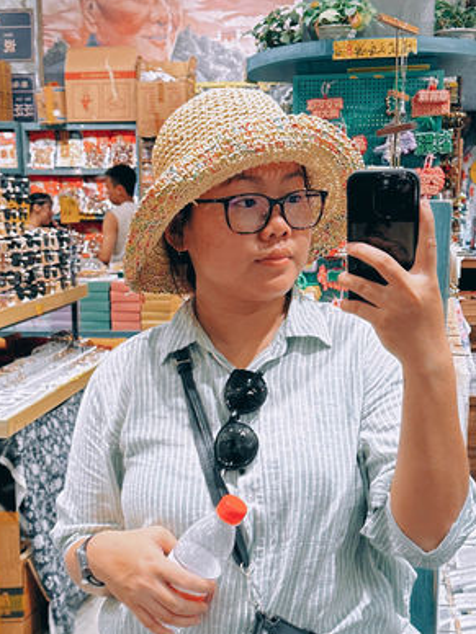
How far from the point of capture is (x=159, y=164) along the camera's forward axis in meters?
1.08

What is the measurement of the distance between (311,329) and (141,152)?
0.38 m

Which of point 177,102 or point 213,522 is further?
point 177,102

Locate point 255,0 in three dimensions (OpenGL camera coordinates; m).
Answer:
(0.03, 0.49, -1.57)

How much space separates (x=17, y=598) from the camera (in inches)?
44.6

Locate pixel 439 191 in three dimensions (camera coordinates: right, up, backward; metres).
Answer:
(0.23, 0.14, -1.11)

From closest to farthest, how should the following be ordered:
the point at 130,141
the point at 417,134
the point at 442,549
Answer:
the point at 442,549, the point at 417,134, the point at 130,141

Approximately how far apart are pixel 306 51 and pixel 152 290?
0.47 meters

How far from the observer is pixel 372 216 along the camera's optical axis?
3.03 ft

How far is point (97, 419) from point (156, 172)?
0.28 meters

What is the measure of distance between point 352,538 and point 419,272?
12.5 inches

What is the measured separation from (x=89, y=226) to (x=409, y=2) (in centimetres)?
51

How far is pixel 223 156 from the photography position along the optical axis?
1.01m

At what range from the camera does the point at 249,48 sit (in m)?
1.70

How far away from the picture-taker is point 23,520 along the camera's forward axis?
118 cm

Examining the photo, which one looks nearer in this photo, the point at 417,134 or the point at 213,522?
the point at 213,522

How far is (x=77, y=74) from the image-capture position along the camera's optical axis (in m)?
3.11

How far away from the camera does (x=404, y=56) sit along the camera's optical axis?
4.18ft

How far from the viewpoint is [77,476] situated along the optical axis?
1083mm

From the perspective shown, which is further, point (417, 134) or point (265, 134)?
point (417, 134)

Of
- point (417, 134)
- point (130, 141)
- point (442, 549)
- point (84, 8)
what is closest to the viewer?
point (442, 549)

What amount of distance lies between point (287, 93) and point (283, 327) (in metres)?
0.47

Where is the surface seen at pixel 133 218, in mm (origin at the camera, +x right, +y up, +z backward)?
(-117, 109, -1094)
